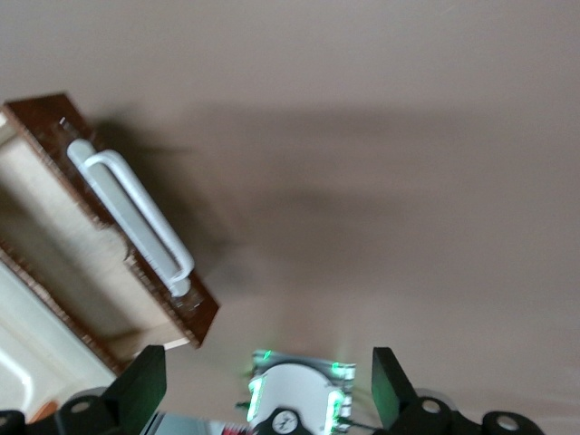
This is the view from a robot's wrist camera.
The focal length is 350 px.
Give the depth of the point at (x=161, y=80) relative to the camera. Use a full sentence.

From the viewpoint of this photo, the point at (x=161, y=80) is 18.7 inches away.

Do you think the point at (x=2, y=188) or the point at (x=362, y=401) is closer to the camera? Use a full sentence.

Between the point at (x=2, y=188) and the point at (x=362, y=401), the lens is nearest to the point at (x=2, y=188).

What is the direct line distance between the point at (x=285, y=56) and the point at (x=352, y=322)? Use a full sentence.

The Euclidean distance from the point at (x=285, y=56) to the point at (x=352, y=322) measures 17.7 inches.

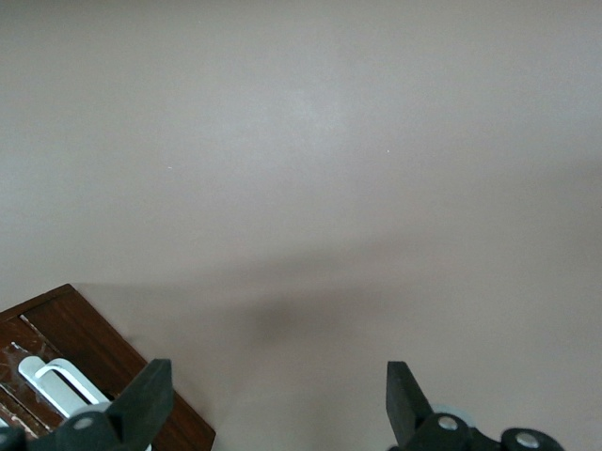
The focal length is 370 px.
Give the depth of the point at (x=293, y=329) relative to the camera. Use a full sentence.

From the viewpoint of this photo, the point at (x=293, y=329) is 23.9 inches away.

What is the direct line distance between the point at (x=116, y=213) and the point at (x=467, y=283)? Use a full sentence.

The Euclidean distance from the point at (x=116, y=213) to the point at (x=467, y=283) measures 22.6 inches.

